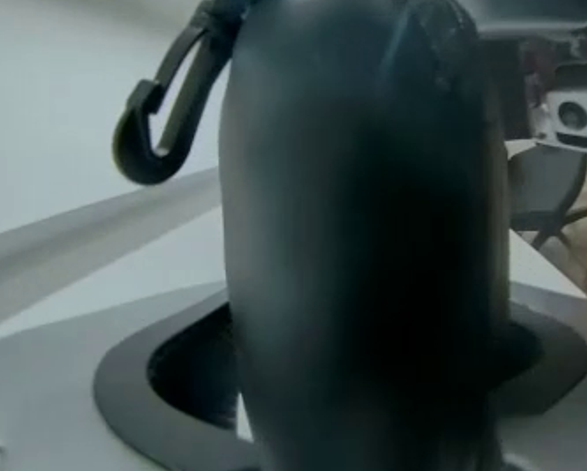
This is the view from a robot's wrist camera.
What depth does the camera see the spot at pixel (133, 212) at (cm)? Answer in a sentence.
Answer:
Its depth is about 101.0 cm.
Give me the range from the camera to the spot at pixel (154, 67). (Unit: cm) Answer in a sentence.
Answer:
It's 139.1 cm away.
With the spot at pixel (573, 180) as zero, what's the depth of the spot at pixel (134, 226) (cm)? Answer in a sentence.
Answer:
The spot at pixel (134, 226) is farther by 40.1 cm.
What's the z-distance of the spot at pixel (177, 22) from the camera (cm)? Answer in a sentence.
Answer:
The camera is 194.5 cm from the spot at pixel (177, 22).
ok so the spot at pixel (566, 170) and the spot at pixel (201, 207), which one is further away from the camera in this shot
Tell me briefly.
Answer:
Looks like the spot at pixel (201, 207).
